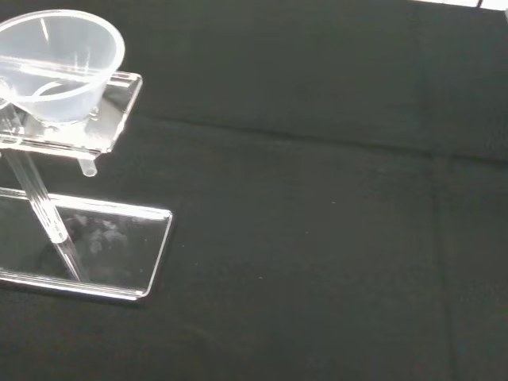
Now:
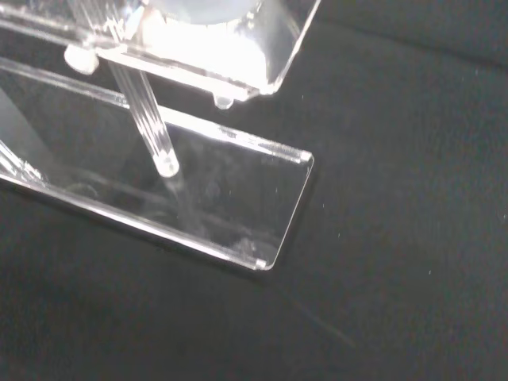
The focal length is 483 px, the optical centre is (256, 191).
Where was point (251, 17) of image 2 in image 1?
[93, 114]
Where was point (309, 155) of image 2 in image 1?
[168, 211]
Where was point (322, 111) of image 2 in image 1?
[176, 180]
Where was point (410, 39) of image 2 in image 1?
[234, 125]
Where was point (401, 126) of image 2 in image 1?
[233, 183]
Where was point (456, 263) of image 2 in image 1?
[278, 268]
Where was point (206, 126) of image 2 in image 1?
[86, 202]
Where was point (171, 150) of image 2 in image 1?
[59, 221]
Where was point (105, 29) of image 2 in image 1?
[3, 132]
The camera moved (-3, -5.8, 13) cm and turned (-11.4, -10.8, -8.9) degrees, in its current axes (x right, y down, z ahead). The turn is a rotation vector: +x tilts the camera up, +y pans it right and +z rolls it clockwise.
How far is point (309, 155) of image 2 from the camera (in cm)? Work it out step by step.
Same point in image 1: (168, 211)
Lens distortion: small
With the camera's turn undone = (168, 211) rotated by (11.4, 10.8, 8.9) degrees = (265, 108)
Disparity in y = 108 - 155 = -47 px
Pixels from centre = 108 - 191 = -83 px
Depth = (focal length · move down - pixels from centre · move ahead) / disparity = (483 · (-5.8) - (-83) · 13) / (-47) = (-2801.4 - (-1079)) / (-47) = -1722.4 / (-47) = 36.6 cm
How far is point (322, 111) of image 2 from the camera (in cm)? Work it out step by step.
Same point in image 1: (176, 180)
Lens distortion: small
With the camera's turn undone = (176, 180) rotated by (11.4, 10.8, 8.9) degrees = (277, 78)
Disparity in x = 277 - 322 = -45 px
Pixels from centre = 277 - 256 = 21 px
Depth = (focal length · move right - pixels from centre · move ahead) / disparity = (483 · (-3) - 21 · 13) / (-45) = (-1449 - 273) / (-45) = -1722 / (-45) = 38.3 cm
